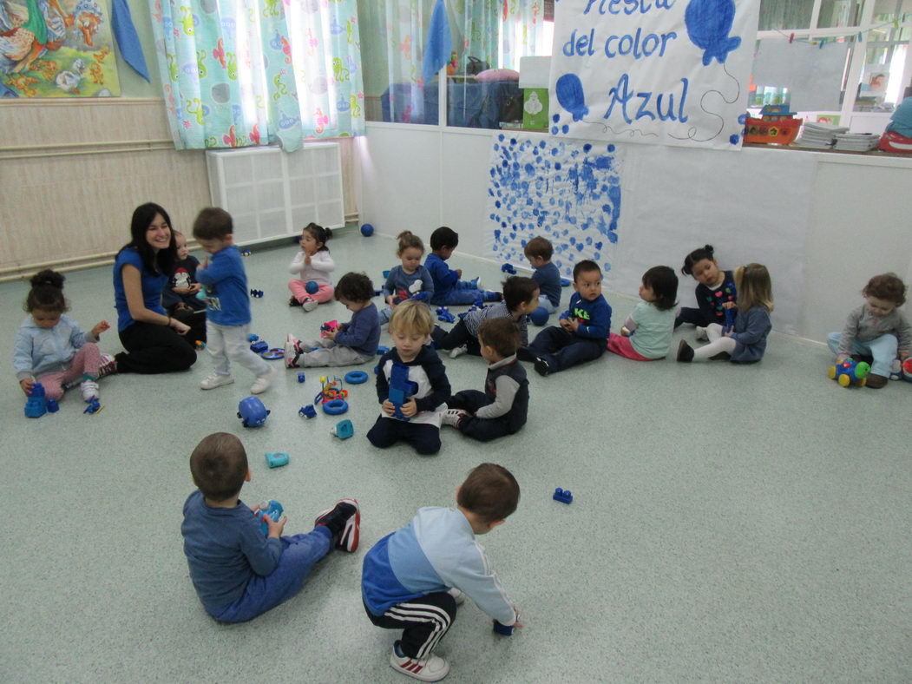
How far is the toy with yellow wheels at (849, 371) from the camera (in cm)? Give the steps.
Opposite edges: (828, 373), (869, 373)
Physical size ≈ 21.7 cm
Size in pixels = 869 - 828 = 41 px
Focal length ≈ 640 px
Distance = focal length × physical size / size in pixels = 640 × 21.7 / 41 = 338.7 cm
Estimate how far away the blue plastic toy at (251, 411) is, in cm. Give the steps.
Opposite edges: (237, 412), (269, 412)
Physical size ≈ 14.9 cm
Size in pixels = 269 - 237 = 32 px
Distance = focal length × physical size / size in pixels = 640 × 14.9 / 32 = 298.0 cm
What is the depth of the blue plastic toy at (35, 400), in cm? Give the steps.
Opposite edges: (35, 383), (35, 418)
Physical size ≈ 16.4 cm
Size in pixels = 418 - 383 = 35 px
Distance = focal length × physical size / size in pixels = 640 × 16.4 / 35 = 299.9 cm
